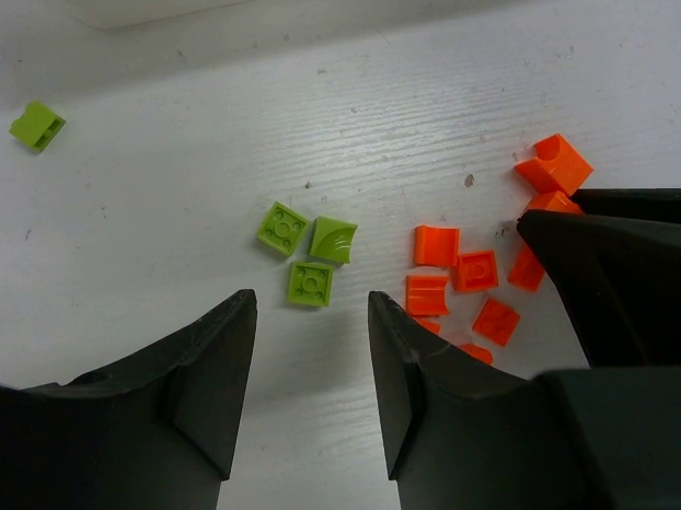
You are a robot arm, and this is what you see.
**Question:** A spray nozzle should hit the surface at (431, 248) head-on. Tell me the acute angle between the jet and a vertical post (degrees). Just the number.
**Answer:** 4

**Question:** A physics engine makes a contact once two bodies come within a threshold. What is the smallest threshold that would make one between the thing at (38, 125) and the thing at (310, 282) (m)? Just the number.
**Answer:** 0.103

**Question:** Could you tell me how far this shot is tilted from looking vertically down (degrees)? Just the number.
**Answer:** 8

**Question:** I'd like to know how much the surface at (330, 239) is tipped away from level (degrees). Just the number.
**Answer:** 17

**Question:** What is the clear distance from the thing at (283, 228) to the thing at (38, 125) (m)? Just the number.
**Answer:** 0.085

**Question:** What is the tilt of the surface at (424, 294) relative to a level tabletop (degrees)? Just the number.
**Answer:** 5

